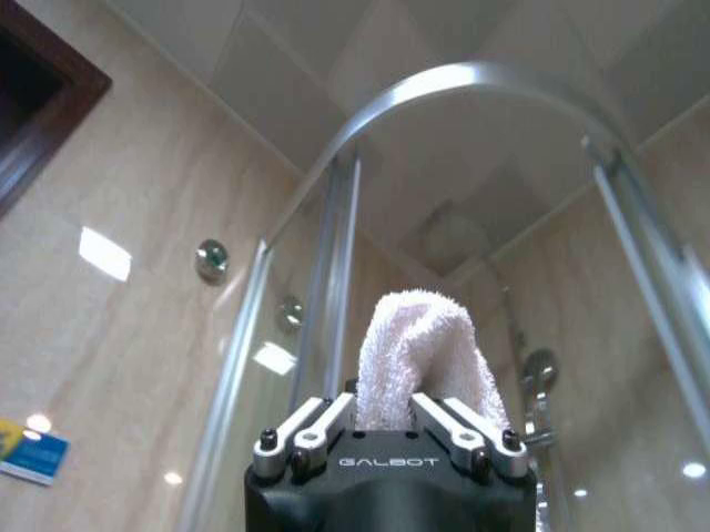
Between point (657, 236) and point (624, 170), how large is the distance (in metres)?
0.18

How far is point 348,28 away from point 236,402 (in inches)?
33.99

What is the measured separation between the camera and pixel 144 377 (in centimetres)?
81.9

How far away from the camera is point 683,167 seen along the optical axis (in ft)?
3.48

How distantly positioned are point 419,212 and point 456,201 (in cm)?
14.2

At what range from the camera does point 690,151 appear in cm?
106.5

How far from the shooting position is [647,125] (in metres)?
1.16

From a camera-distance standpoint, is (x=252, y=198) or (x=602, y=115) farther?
(x=252, y=198)

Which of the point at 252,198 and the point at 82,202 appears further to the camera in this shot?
the point at 252,198

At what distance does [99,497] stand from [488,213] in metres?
1.31

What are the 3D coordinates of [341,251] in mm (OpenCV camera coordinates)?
(-34, -30, 730)

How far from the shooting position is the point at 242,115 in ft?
4.24

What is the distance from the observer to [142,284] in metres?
0.89

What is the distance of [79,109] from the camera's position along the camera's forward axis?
0.95 metres

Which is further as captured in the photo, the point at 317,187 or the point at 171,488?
the point at 317,187

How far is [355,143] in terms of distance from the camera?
0.89m

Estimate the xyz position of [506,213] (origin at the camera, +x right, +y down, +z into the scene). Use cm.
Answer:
(56.2, -16.2, 136.4)

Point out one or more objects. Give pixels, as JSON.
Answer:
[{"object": "towel", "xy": [421, 356]}]
